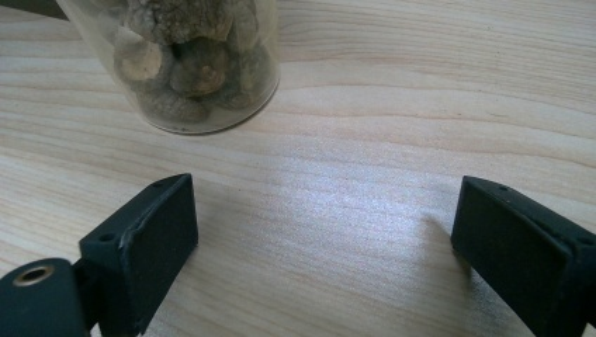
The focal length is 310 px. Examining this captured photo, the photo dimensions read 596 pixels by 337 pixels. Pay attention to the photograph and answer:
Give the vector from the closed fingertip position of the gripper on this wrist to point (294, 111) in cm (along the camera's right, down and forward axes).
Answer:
(-1.0, -3.0, 1.3)

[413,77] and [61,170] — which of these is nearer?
[61,170]

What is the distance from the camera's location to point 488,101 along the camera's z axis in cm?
12.9

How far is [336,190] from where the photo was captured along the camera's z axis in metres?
0.109

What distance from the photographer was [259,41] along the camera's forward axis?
0.102 m

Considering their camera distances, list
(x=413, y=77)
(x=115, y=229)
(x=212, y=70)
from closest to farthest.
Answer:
(x=115, y=229)
(x=212, y=70)
(x=413, y=77)

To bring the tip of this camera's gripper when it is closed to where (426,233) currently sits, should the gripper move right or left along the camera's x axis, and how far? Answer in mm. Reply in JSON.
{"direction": "right", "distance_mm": 34}

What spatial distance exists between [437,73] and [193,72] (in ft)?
0.344

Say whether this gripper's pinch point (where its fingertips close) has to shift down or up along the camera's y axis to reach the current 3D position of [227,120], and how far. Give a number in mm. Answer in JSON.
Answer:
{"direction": "up", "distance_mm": 25}

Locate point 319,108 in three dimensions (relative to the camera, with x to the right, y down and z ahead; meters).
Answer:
(0.009, -0.025, 0.127)

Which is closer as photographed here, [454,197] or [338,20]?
[454,197]

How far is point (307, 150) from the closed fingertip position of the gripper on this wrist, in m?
0.015

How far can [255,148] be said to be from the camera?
0.117 meters

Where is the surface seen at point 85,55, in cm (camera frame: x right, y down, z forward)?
(-9.9, -5.3, 14.1)

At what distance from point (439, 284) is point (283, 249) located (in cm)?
5.0

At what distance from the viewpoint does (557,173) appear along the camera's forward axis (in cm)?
11.3

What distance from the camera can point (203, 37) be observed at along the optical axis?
3.40 inches

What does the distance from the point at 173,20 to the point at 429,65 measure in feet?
0.363

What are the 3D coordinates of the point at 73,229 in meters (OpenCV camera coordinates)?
(-0.075, 0.021, 0.102)

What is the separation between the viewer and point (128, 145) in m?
0.118

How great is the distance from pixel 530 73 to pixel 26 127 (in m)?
0.216

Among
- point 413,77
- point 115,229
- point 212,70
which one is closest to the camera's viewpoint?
point 115,229

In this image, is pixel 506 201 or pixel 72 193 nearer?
pixel 506 201

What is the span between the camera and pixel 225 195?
0.108m

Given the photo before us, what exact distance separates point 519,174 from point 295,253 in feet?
0.288

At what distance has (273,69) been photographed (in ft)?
0.395

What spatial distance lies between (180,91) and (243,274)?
6.3 centimetres
